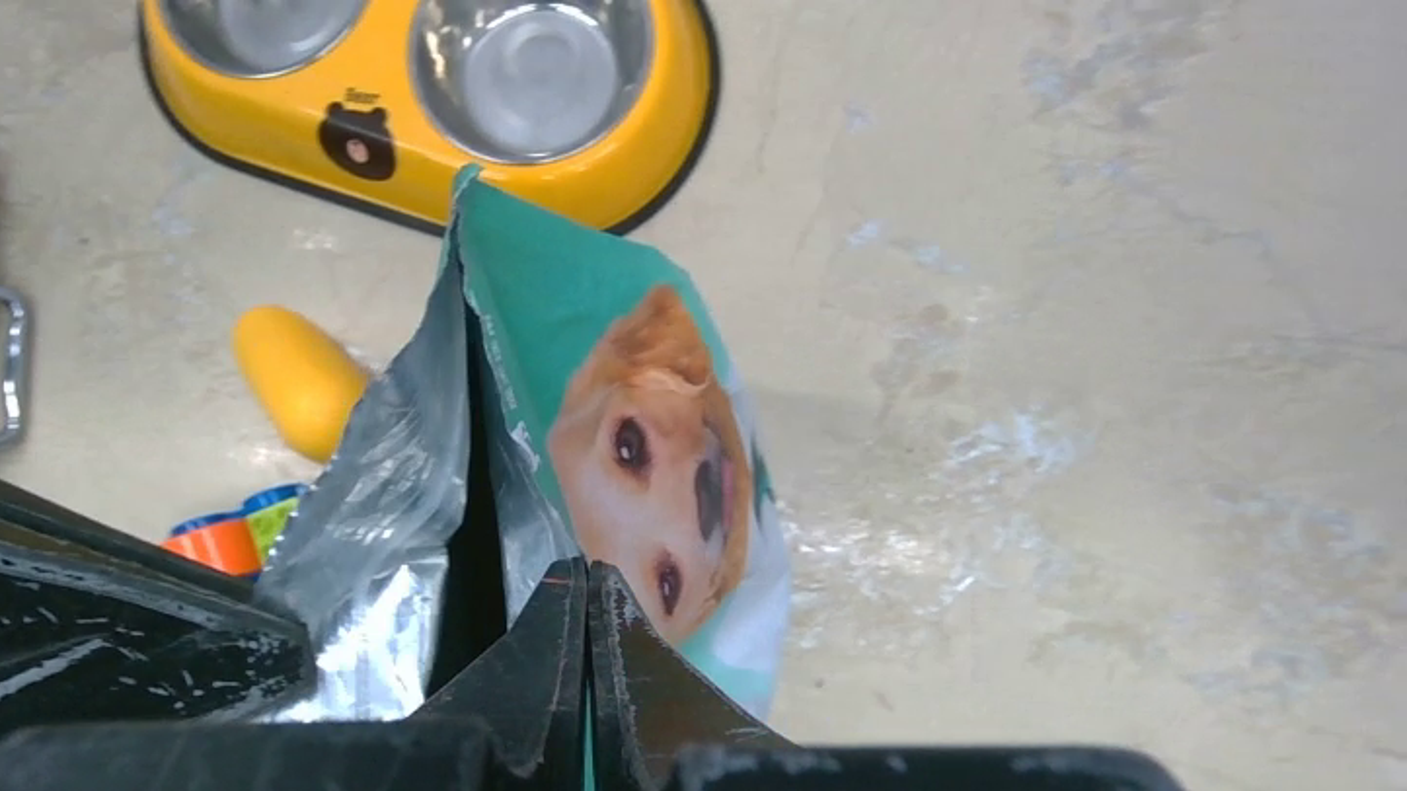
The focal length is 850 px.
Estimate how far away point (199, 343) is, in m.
0.532
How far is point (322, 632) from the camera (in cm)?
15.8
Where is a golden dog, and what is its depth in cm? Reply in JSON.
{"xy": [646, 449], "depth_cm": 19.4}
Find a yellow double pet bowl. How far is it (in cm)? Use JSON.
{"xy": [342, 96], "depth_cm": 48.4}
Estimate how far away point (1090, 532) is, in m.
0.466
